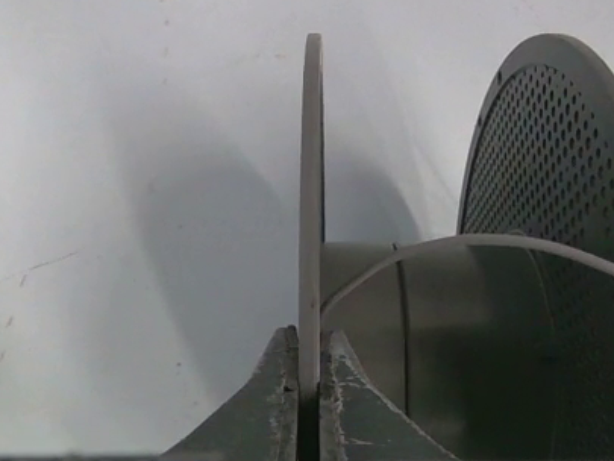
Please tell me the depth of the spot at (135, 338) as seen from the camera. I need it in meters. 0.298m
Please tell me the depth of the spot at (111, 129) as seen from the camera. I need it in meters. 0.319m
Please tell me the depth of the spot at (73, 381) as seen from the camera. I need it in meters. 0.292m
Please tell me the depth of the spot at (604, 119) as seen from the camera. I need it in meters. 0.139m
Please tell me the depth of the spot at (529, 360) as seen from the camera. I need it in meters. 0.165m
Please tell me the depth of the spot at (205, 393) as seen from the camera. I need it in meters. 0.295m
